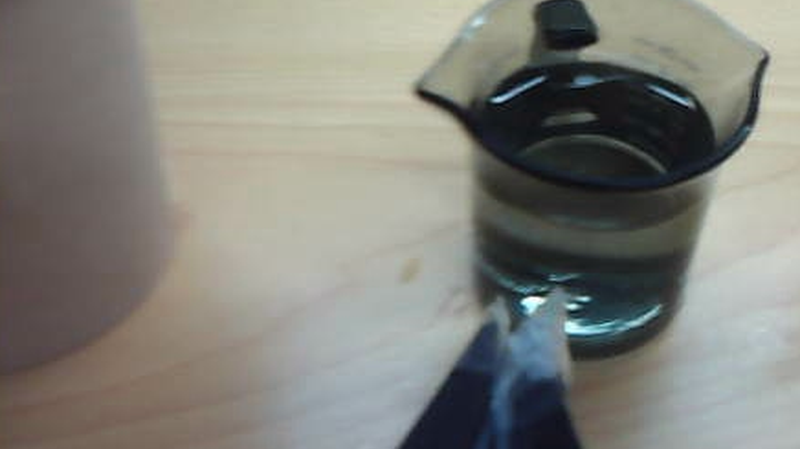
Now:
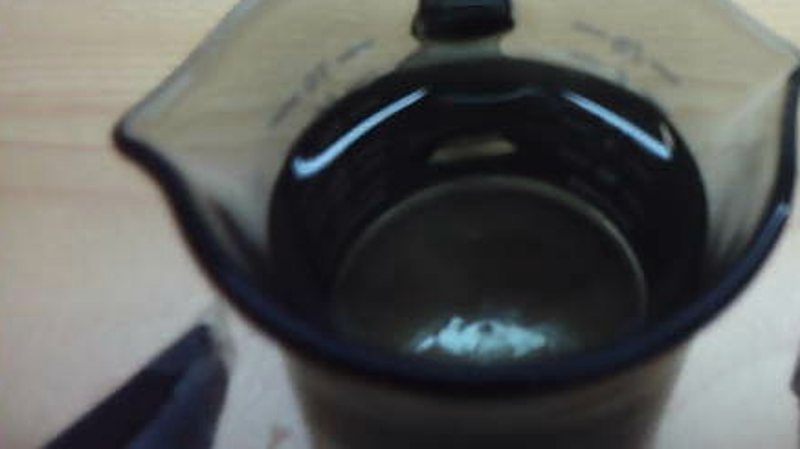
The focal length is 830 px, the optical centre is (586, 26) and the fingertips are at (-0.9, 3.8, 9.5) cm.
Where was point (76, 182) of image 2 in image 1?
[302, 148]
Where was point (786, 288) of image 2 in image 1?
[768, 215]
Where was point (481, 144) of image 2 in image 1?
[575, 114]
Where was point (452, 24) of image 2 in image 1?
[563, 40]
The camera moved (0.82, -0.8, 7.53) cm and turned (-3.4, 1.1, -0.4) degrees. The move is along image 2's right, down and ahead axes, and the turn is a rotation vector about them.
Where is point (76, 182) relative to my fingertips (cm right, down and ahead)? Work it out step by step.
Match in image 1: (302, 148)
Lens distortion: small
Without the rotation = (302, 148) rotated by (3.4, -1.1, 0.4) degrees = (285, 97)
Parallax in x = 285 − 76 = 209 px
Pixels from centre = 285 − 586 = -301 px
Depth = (focal length × move right − pixels from centre × move ahead) ÷ parallax = (830 × 0.82 − (-301) × 7.53) ÷ 209 = (680.6 − (-2266.53)) ÷ 209 = 2947.13 ÷ 209 = 14.1 cm
Right of the camera = (x − centre x) × depth ÷ focal length = (76 − 586) × 14.1 ÷ 830 = -8.7 cm
Down from the camera = (y − centre y) × depth ÷ focal length = (182 − 26) × 14.1 ÷ 830 = 2.7 cm
From the fingertips = (right, down, depth) − fingertips = (-8.7, 2.7, 14.1) − (-0.9, 3.8, 9.5) = (-7.8, -1.1, 4.6) cm
If I closed now, would that point be between the fingertips? no
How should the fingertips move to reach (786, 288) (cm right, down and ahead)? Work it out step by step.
Match in image 1: (768, 215)
Lens distortion: small
Without the rotation = (768, 215) rotated by (3.4, -1.1, 0.4) degrees = (748, 164)
Parallax in y = 164 − 288 = -124 px
Pixels from centre = 164 − 26 = 138 px
Depth = (focal length × move down − pixels from centre × move ahead) ÷ parallax = (830 × (-0.8) − 138 × 7.53) ÷ (-124) = (-664 − 1039.14) ÷ (-124) = -1703.14 ÷ (-124) = 13.7 cm
Right of the camera = (x − centre x) × depth ÷ focal length = (786 − 586) × 13.7 ÷ 830 = 3.3 cm
Down from the camera = (y − centre y) × depth ÷ focal length = (288 − 26) × 13.7 ÷ 830 = 4.3 cm
From the fingertips = (right, down, depth) − fingertips = (3.3, 4.3, 13.7) − (-0.9, 3.8, 9.5) = (4.2, 0.5, 4.2) cm
If I closed now, would that point be between the fingertips? no
